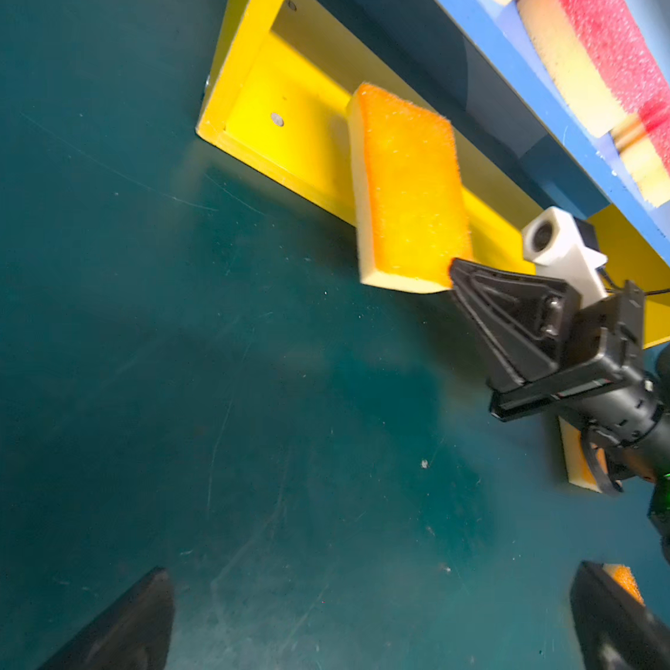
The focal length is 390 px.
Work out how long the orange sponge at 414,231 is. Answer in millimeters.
116

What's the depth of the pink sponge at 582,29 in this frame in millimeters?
211

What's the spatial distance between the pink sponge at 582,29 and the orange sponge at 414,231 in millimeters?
134

